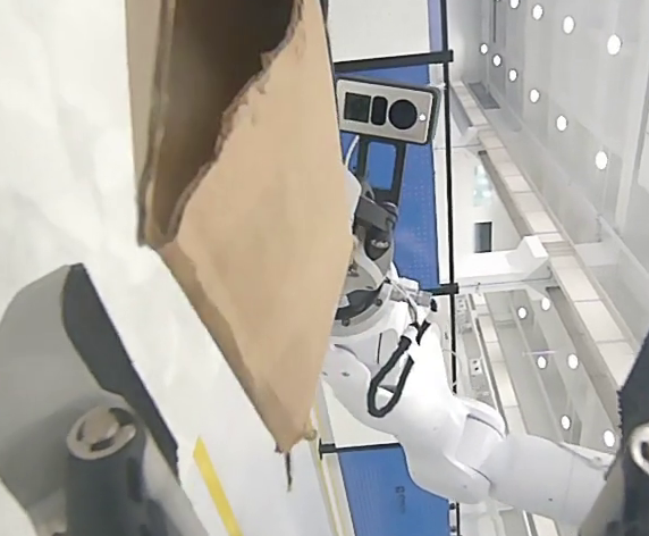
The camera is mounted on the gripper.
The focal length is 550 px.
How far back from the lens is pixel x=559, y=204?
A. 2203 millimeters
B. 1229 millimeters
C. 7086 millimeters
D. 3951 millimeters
C

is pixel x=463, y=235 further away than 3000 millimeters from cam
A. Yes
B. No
A

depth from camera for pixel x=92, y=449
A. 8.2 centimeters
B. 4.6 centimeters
A

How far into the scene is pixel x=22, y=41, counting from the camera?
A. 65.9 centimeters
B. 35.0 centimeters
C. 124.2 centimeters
B

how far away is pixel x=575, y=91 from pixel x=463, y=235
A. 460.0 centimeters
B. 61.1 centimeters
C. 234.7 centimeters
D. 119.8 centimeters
C

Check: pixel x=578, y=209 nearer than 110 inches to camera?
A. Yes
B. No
B

